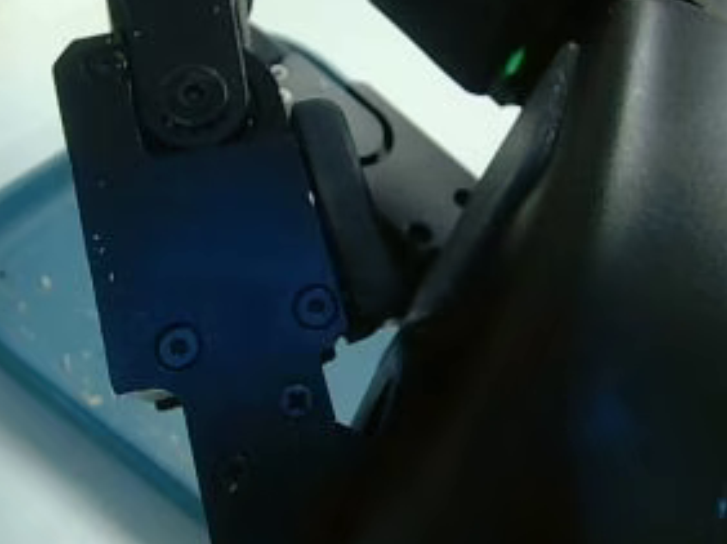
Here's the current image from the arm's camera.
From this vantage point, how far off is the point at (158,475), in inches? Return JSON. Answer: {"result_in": 7.5}
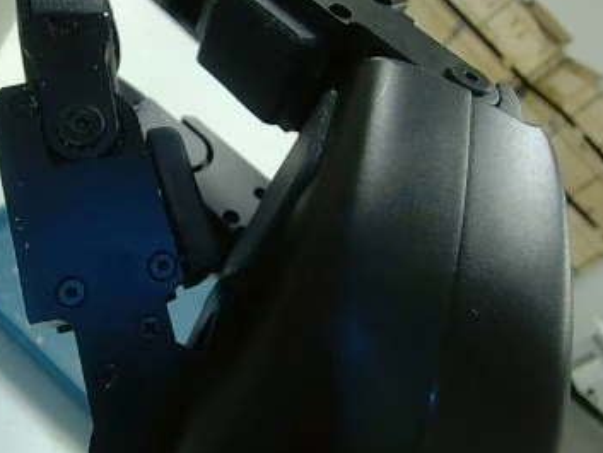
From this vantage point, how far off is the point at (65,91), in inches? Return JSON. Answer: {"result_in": 2.8}
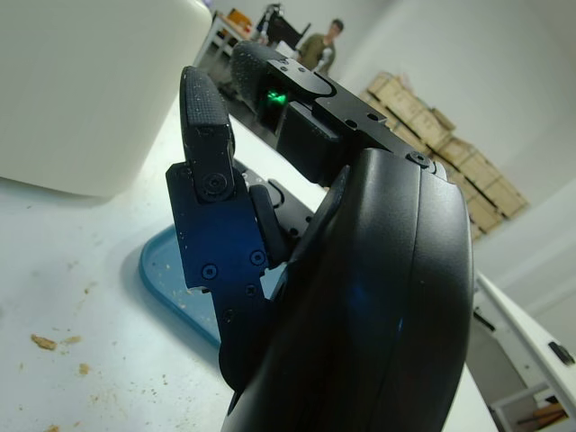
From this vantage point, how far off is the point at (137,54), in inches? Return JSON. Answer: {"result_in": 6.1}
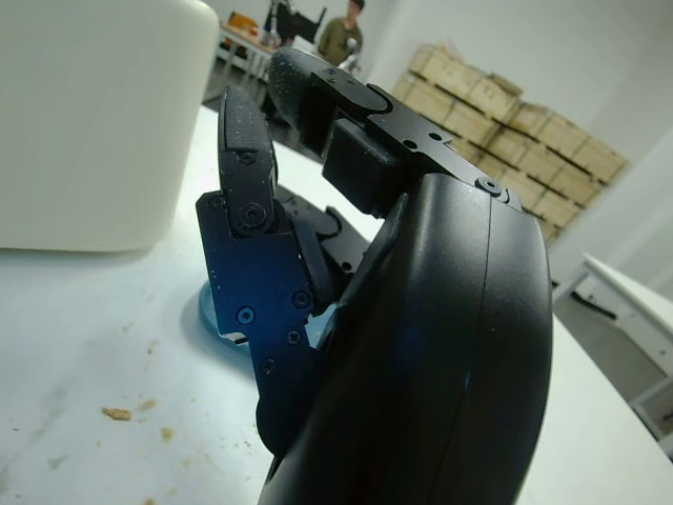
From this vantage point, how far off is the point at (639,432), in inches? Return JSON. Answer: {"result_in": 14.3}
